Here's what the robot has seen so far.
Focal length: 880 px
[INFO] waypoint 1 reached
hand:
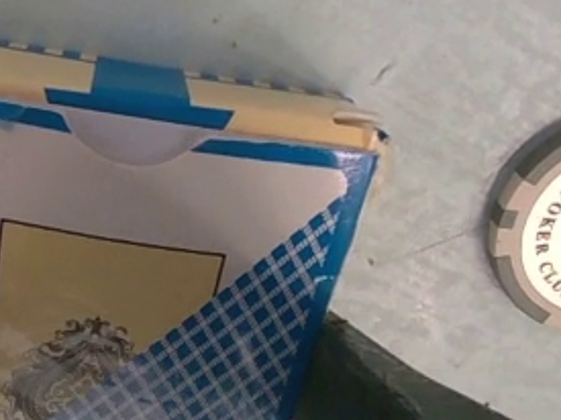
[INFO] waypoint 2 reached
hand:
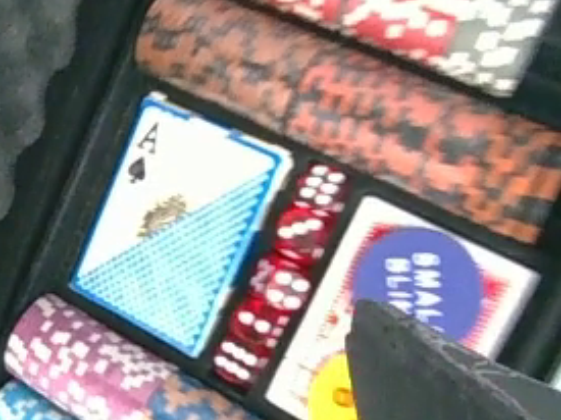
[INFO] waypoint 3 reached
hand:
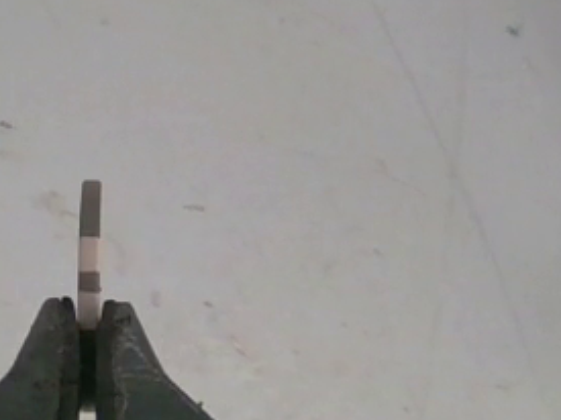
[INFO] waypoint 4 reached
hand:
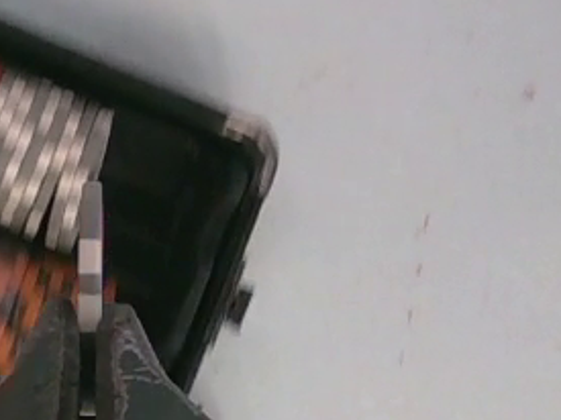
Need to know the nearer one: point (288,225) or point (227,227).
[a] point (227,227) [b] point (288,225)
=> a
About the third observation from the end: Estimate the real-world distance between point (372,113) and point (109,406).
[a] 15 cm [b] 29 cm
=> a
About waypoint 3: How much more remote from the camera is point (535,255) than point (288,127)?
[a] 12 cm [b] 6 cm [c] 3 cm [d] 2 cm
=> b
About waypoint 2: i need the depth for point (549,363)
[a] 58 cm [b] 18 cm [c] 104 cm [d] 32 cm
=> d
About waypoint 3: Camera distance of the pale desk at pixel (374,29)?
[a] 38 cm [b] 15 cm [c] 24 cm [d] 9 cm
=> a
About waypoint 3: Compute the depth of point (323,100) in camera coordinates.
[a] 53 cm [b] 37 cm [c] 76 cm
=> b
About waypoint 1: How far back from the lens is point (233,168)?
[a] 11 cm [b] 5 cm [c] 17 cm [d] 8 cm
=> a
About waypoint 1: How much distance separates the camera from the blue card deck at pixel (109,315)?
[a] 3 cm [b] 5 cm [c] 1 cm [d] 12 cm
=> d
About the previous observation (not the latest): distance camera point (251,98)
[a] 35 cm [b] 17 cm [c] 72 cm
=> a
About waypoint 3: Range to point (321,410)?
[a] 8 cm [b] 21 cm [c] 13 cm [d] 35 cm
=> d
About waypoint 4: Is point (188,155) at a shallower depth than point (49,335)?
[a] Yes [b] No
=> b
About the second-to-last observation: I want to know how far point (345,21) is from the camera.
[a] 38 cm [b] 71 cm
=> a
